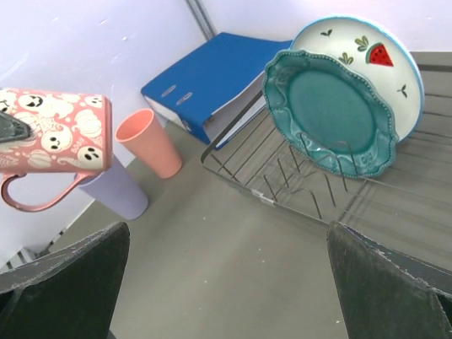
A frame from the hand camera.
**Question:** In a list sorted by decreasing x-coordinate, would an object exactly at the image centre come after or before the dish rack at (304, 191)?
**Answer:** After.

**Question:** Is less or more of the white watermelon plate at (371, 47) found on the photo's right half than on its left half?
**Answer:** More.

**Question:** If this photo were rotated 180 degrees, which side would the dish rack at (304, 191) be on, left or right?
**Answer:** Left.

**Question:** To look directly at the pink ghost-patterned cup, should a person sharing the camera's viewpoint turn right or left?
**Answer:** Left.

**Question:** To centre the teal scalloped plate at (337, 115) in view, should the wrist camera pan left or right?
**Answer:** Right.

